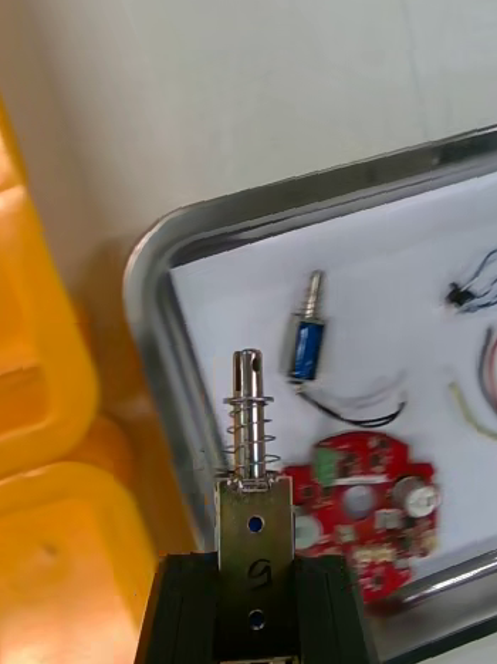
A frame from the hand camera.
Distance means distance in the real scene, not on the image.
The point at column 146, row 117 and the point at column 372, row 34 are 11 centimetres apart.
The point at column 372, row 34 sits 25 centimetres from the camera.
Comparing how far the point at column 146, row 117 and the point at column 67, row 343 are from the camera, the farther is the point at column 146, row 117.
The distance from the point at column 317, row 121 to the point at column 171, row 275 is 10 centimetres.
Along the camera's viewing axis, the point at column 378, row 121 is 26 centimetres out.
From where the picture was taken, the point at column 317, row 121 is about 25 centimetres away.
